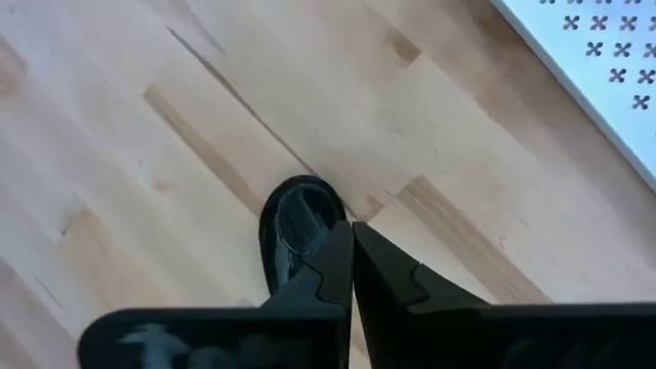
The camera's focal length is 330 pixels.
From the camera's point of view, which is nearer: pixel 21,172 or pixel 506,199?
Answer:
That's pixel 506,199.
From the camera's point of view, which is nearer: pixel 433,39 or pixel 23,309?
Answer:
That's pixel 433,39.
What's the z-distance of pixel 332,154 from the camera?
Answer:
The depth is 0.187 metres.
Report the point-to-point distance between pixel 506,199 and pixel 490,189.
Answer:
Looks like 0.009 metres.
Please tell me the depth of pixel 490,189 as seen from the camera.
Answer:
Pixel 490,189 sits about 0.171 metres away.
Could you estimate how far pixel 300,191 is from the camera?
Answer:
0.184 metres from the camera.
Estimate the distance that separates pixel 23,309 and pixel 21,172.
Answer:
About 0.107 metres, straight-line.
